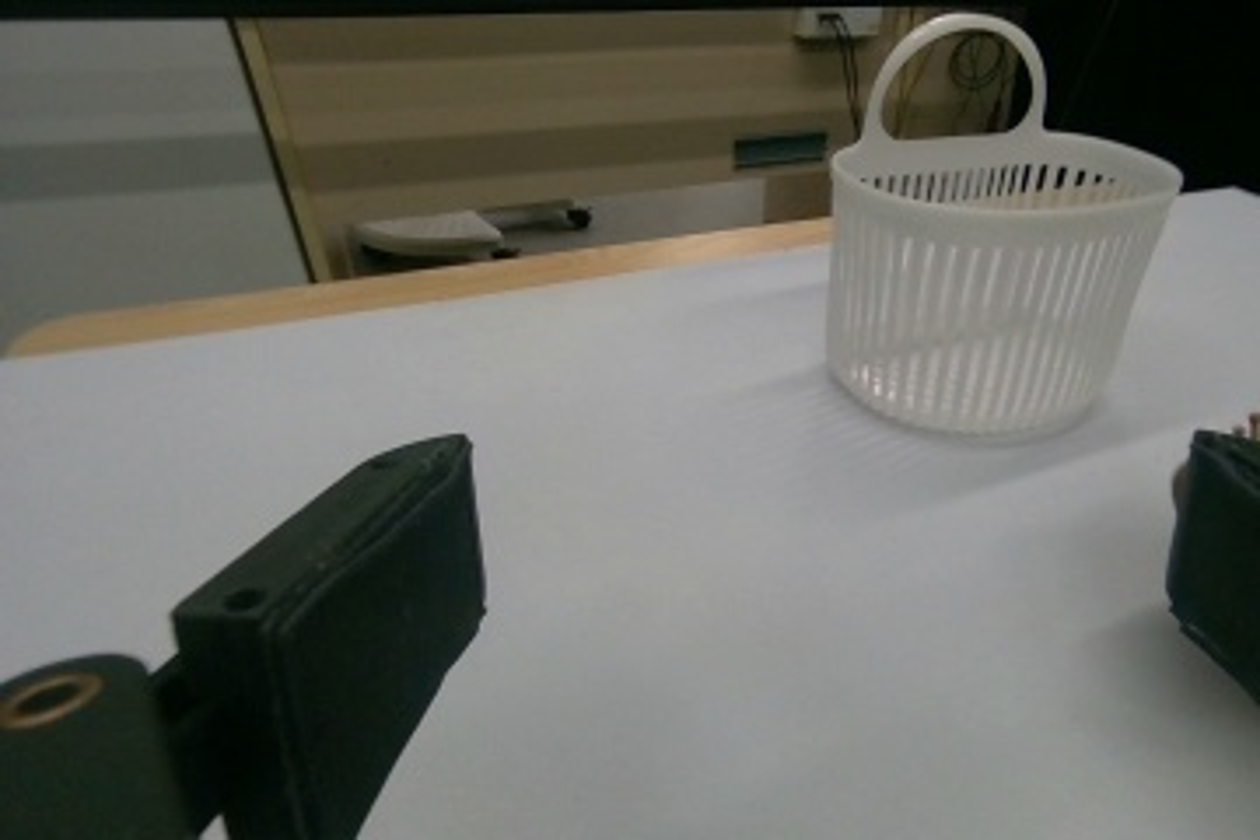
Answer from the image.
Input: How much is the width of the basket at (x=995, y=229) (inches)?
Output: It measures about 4.7 in.
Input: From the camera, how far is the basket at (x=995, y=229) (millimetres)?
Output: Estimated at 246 mm.
